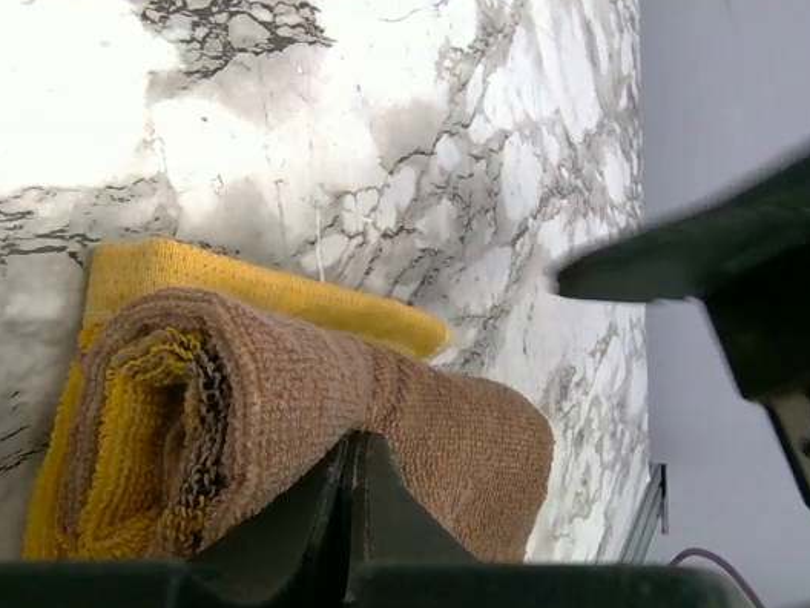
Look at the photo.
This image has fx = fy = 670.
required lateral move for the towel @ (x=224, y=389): left
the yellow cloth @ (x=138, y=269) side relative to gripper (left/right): left
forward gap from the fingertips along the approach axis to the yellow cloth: 0.01 metres
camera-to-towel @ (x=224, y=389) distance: 0.10 metres
